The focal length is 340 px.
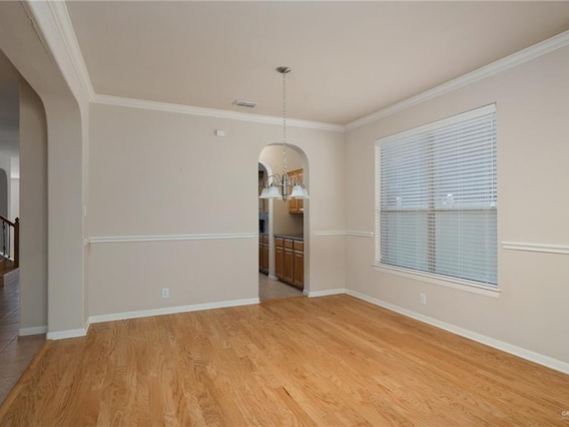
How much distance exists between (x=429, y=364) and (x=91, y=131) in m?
4.49

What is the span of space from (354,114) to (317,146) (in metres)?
0.81

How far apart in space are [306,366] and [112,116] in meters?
3.72

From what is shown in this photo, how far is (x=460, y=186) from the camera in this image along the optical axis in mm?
3714

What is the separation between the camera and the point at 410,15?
250 cm

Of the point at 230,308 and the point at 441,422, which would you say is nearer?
the point at 441,422

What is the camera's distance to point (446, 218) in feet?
12.8

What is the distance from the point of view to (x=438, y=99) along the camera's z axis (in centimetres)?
396

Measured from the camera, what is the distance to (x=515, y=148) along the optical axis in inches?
122

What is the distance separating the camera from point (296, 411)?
7.54 ft

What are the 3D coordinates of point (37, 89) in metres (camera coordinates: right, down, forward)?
(-2.25, -1.13, 3.24)

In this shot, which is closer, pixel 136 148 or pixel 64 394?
pixel 64 394

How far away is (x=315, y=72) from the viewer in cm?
353

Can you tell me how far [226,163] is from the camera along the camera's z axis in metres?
4.99

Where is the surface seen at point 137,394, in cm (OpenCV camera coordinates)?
(-107, 132, 257)

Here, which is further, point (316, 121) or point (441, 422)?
point (316, 121)

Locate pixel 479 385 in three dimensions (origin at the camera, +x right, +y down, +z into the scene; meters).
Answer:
(1.49, 1.31, 2.57)

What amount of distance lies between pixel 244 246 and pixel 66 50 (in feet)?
10.2

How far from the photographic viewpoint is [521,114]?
10.0 feet

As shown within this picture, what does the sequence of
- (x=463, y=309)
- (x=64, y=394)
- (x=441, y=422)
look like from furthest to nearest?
(x=463, y=309), (x=64, y=394), (x=441, y=422)

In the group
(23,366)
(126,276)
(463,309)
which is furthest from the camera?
(126,276)

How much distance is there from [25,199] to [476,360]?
4815 millimetres

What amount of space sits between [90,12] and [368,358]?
11.7 ft
